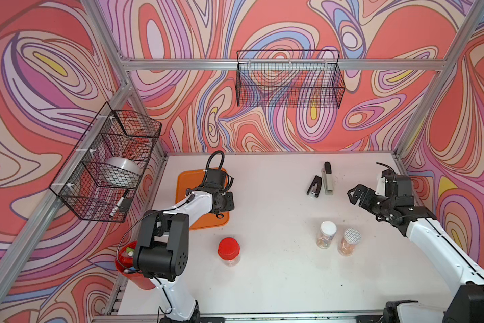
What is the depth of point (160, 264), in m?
0.49
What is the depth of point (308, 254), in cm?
90.2
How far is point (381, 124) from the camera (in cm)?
115.4
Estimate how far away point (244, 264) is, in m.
0.88
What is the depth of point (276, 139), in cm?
121.5
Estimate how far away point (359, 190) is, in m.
0.78
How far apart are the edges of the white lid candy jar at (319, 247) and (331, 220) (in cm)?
12.2
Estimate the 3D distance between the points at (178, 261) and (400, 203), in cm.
55.7
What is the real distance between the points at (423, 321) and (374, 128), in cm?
84.1
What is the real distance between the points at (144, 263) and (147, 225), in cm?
7.5
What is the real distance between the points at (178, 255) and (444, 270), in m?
0.53
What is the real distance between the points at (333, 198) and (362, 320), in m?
0.47
